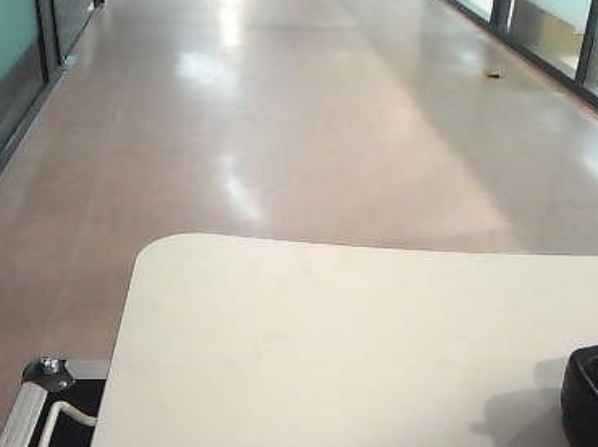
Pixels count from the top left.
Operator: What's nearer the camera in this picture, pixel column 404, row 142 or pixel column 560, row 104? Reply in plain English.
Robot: I'd say pixel column 404, row 142.
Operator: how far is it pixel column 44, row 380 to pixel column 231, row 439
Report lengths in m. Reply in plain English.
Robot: Just about 0.39 m.
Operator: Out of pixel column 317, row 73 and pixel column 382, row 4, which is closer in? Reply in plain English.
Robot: Pixel column 317, row 73, it seems.
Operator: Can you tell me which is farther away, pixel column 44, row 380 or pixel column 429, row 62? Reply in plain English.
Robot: The farther one is pixel column 429, row 62.
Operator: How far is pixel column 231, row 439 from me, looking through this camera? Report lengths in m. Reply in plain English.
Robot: About 0.41 m from the camera.
